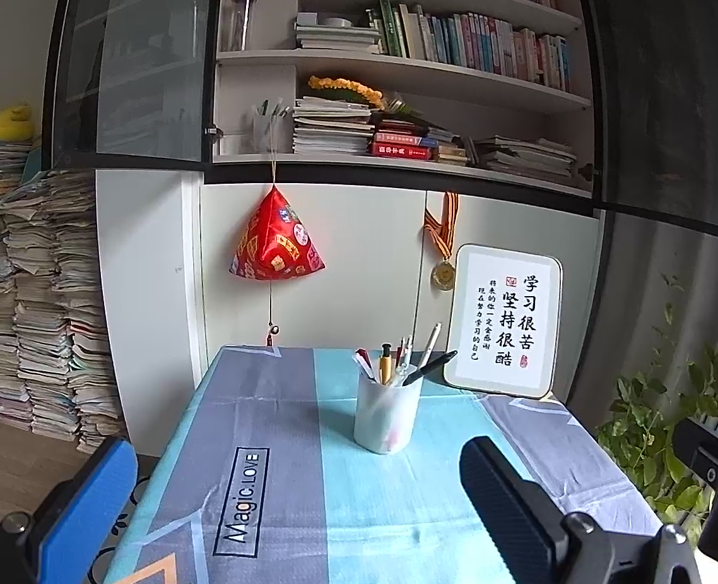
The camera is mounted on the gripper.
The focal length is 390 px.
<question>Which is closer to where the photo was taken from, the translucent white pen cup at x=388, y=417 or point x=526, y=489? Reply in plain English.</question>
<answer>Point x=526, y=489, I think.</answer>
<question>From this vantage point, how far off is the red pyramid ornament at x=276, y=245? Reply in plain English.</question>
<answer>It's about 73.3 cm away.</answer>
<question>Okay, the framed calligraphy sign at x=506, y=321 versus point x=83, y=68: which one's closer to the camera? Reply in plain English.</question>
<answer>Point x=83, y=68 is closer to the camera.</answer>
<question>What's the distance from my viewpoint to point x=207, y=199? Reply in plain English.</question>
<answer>Depth: 83.5 cm.</answer>
